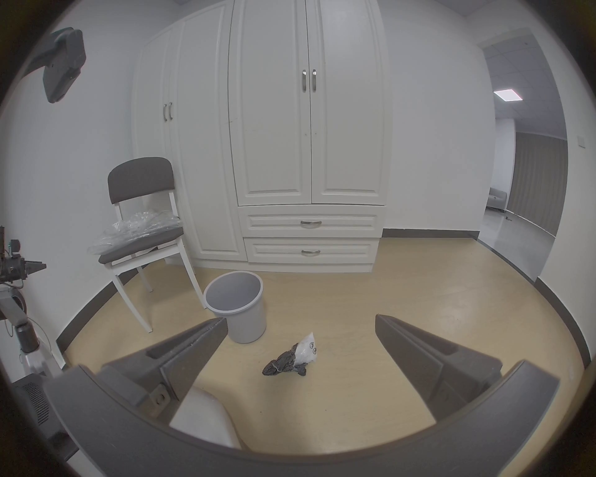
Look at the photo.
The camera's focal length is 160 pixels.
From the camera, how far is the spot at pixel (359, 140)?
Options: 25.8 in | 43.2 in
25.8 in

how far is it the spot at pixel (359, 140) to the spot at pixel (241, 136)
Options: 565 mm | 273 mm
565 mm

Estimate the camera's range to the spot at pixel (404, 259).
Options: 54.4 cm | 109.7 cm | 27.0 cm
109.7 cm

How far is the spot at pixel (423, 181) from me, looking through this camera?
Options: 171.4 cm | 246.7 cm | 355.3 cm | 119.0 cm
119.0 cm

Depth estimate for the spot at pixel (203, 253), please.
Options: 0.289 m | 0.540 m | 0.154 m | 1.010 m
1.010 m

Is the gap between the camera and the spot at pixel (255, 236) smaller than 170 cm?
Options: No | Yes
Yes

